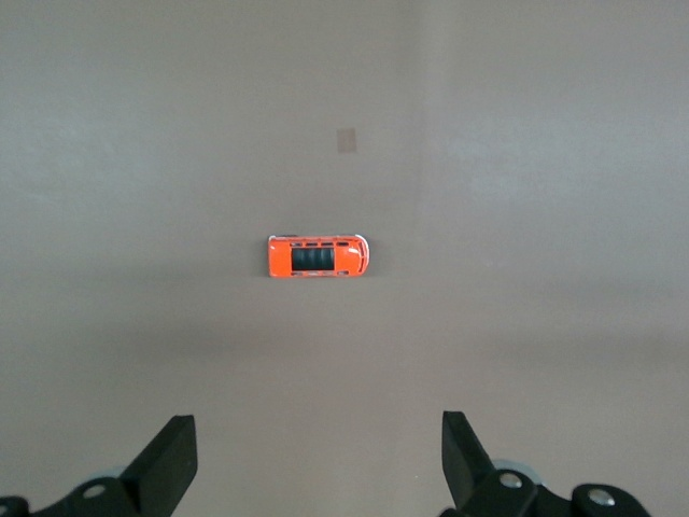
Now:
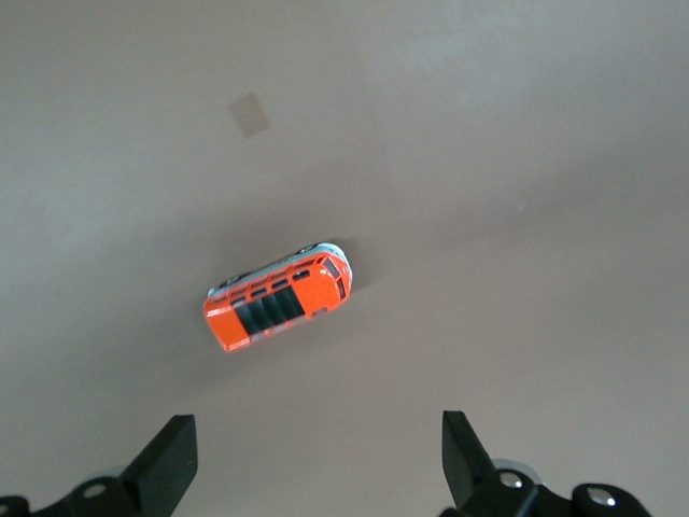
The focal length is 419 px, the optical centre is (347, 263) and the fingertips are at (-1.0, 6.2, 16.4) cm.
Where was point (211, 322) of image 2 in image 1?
[271, 252]
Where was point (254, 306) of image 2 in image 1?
[305, 251]
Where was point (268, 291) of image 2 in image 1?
[318, 245]
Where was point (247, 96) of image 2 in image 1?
[350, 129]
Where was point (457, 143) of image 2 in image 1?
[463, 208]
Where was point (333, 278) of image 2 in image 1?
[359, 255]
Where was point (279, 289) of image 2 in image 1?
[325, 247]
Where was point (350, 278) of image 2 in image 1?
[367, 263]
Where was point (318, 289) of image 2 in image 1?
[348, 257]
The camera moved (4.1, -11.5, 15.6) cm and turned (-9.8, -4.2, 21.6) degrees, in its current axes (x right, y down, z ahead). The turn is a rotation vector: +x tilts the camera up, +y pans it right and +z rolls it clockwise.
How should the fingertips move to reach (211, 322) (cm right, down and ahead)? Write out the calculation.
Match in image 1: (271, 252)
Lens distortion: small
With the camera's turn undone = (271, 252) rotated by (9.8, 4.2, -21.6) degrees = (289, 205)
Disparity in y = 205 - 322 = -117 px
Pixels from centre = 205 - 263 = -58 px
Depth = (focal length * move down - pixels from centre * move ahead) / disparity = (419 * (-11.5) - (-58) * 15.6) / (-117) = (-4818.5 - (-904.8)) / (-117) = -3913.7 / (-117) = 33.5 cm
Right of the camera: about -11.0 cm
Down from the camera: about 4.8 cm
From the fingertips = (right, down, depth) - fingertips = (-11.0, 4.8, 33.5) - (-1.0, 6.2, 16.4) = (-10.0, -1.4, 17.1) cm
If I closed now, would that point be between the fingertips? no
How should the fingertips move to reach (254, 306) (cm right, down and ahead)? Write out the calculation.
Match in image 1: (305, 251)
Lens distortion: small
With the camera's turn undone = (305, 251) rotated by (9.8, 4.2, -21.6) degrees = (320, 191)
Disparity in y = 191 - 306 = -115 px
Pixels from centre = 191 - 263 = -72 px
Depth = (focal length * move down - pixels from centre * move ahead) / disparity = (419 * (-11.5) - (-72) * 15.6) / (-115) = (-4818.5 - (-1123.2)) / (-115) = -3695.3 / (-115) = 32.1 cm
Right of the camera = (x - centre x) * depth / focal length = (254 - 347) * 32.1 / 419 = -7.1 cm
Down from the camera = (y - centre y) * depth / focal length = (306 - 263) * 32.1 / 419 = 3.3 cm
From the fingertips = (right, down, depth) - fingertips = (-7.1, 3.3, 32.1) - (-1.0, 6.2, 16.4) = (-6.1, -2.9, 15.7) cm
If I closed now, would that point be between the fingertips? no
